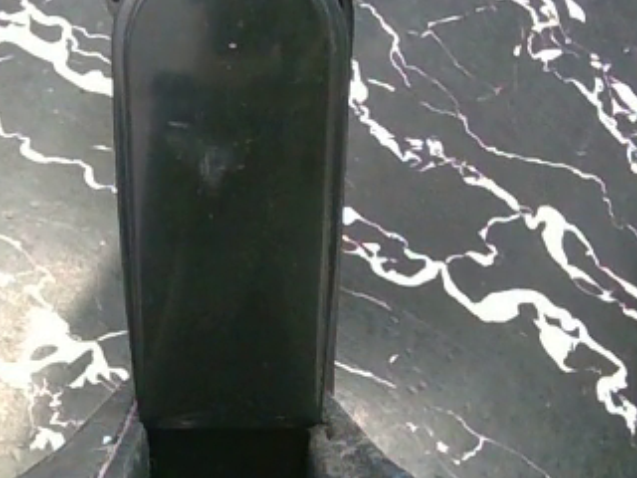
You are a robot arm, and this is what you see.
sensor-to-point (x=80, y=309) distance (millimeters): 283
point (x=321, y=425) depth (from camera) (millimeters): 118
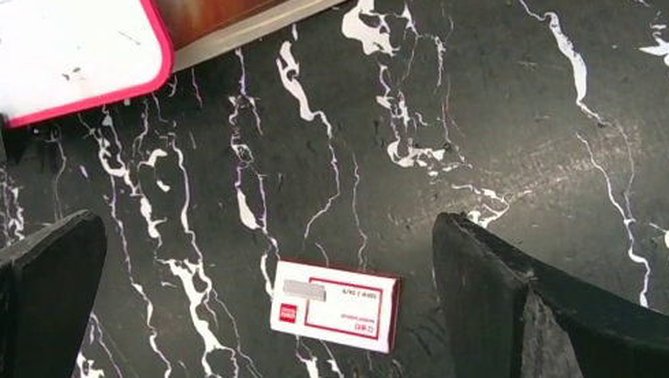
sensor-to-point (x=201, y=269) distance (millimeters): 367
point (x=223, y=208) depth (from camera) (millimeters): 365
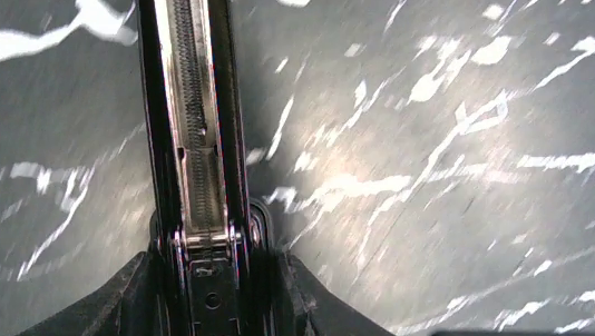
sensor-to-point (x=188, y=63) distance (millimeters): 123
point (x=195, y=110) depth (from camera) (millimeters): 124
